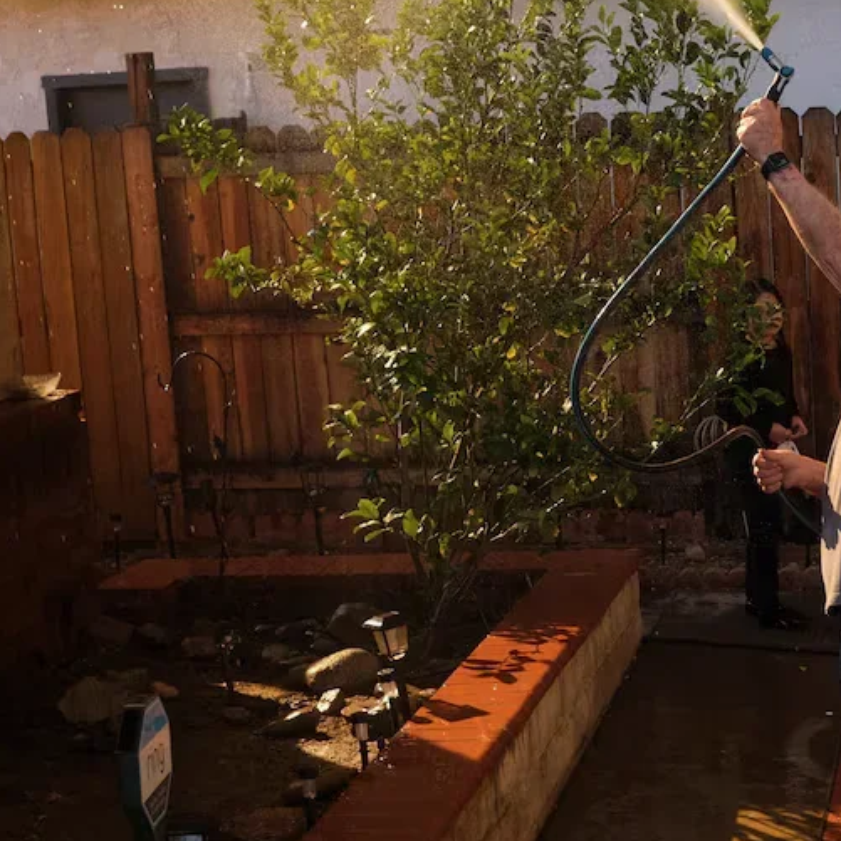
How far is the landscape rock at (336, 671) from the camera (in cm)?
662.1
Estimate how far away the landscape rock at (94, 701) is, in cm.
628.9
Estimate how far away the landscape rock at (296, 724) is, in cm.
622.3
